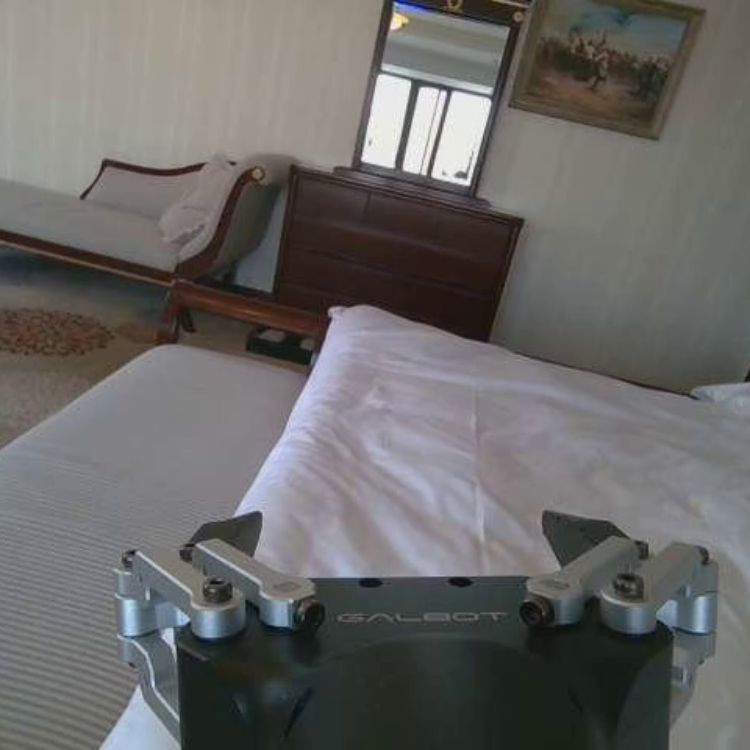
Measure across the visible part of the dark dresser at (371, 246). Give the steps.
Real size ~ 114.3 cm
Edges: (283, 231), (507, 271)
Apparent size = sqrt((507 - 283)**2 + (271 - 231)**2) = 228 px
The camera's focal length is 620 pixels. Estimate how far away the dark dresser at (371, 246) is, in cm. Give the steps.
Distance = focal length * real size / apparent size = 620 * 114.3 / 228 = 310.8 cm
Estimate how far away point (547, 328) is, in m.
3.603
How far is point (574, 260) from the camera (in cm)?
345.7
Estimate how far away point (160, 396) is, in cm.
136.7
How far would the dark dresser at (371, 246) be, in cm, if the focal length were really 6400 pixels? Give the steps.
Distance = focal length * real size / apparent size = 6400 * 114.3 / 228 = 3208.4 cm
